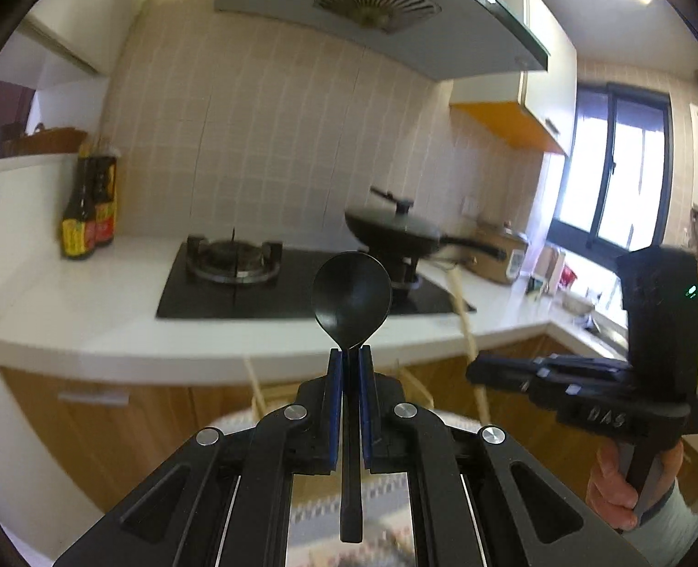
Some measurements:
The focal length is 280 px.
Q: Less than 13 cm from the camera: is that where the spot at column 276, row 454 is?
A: yes
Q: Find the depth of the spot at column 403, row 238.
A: ~67 cm
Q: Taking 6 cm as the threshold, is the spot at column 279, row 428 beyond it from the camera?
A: yes
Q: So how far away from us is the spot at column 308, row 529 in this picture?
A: ~24 cm
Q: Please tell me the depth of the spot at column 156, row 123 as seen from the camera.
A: ~59 cm
